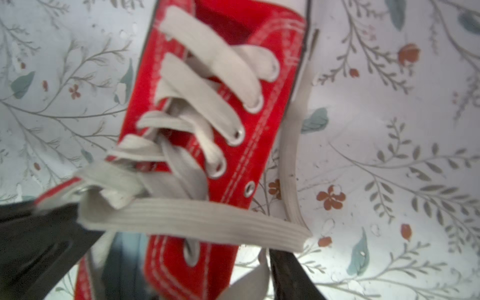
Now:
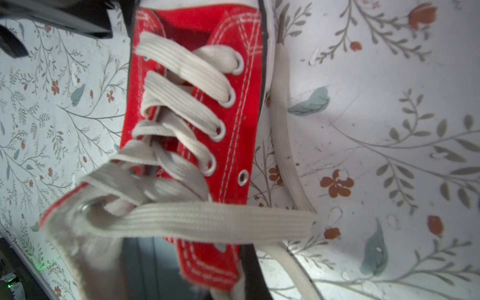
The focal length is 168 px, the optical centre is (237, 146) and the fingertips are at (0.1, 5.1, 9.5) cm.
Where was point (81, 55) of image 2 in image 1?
[27, 34]
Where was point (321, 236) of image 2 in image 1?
[315, 245]
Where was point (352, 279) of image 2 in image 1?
[340, 279]
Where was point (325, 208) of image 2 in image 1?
[320, 219]
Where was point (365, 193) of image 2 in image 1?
[354, 206]
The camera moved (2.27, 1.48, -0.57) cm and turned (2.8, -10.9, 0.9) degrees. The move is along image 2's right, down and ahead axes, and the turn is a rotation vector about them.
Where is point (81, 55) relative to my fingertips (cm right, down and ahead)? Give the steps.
In image 1: (27, 34)
Lens distortion: small
With the camera's turn undone = (27, 34) rotated by (-2.8, 10.9, -0.9) degrees = (97, 66)
Shift in x = 97 − 81 = 16 px
Pixels from centre = 97 − 237 = -140 px
Depth = (focal length × move right − pixels from centre × move ahead) ÷ shift = (168 × 2.27 − (-140) × (-0.57)) ÷ 16 = (381.36 − 79.8) ÷ 16 = 301.56 ÷ 16 = 18.8 cm
Right of the camera ≈ -17.6 cm
Down from the camera ≈ -9.5 cm
Offset = (right, down, depth) − fingertips = (-17.6, -9.5, 18.8) − (0.1, 5.1, 9.5) = (-17.7, -14.6, 9.3) cm
Is that point where the fingertips would close? no
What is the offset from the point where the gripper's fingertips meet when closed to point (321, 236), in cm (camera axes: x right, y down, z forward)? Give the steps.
In image 1: (315, 245)
Lens distortion: small
With the camera's turn undone = (315, 245) rotated by (-2.8, 10.9, -0.9) degrees = (364, 268)
Shift in x = 364 − 321 = 43 px
Pixels from centre = 364 − 237 = 127 px
Depth = (focal length × move right − pixels from centre × move ahead) ÷ shift = (168 × 2.27 − 127 × (-0.57)) ÷ 43 = (381.36 − (-72.39)) ÷ 43 = 453.75 ÷ 43 = 10.6 cm
Right of the camera ≈ 5.2 cm
Down from the camera ≈ 5.2 cm
Offset = (right, down, depth) − fingertips = (5.2, 5.2, 10.6) − (0.1, 5.1, 9.5) = (5.1, 0.1, 1.1) cm
Is that point where the fingertips would close? no
